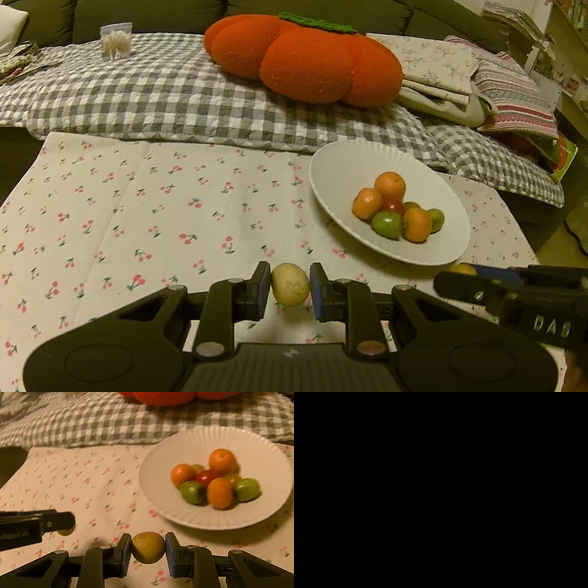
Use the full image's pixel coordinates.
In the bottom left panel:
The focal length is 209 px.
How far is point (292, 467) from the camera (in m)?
0.276
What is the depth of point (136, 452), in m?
0.398
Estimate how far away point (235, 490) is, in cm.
23.4
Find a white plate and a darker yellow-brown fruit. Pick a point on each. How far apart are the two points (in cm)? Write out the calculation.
White plate: pixel (269, 496), depth ≈ 22.1 cm
Darker yellow-brown fruit: pixel (148, 547), depth ≈ 12.3 cm
Offset in the image plane ≈ 14.7 cm
Depth offset = 22.1 - 12.3 = 9.8 cm
Straight-line distance = √(offset in the image plane² + depth offset²) = √(14.7² + 9.8²) = 17.7 cm
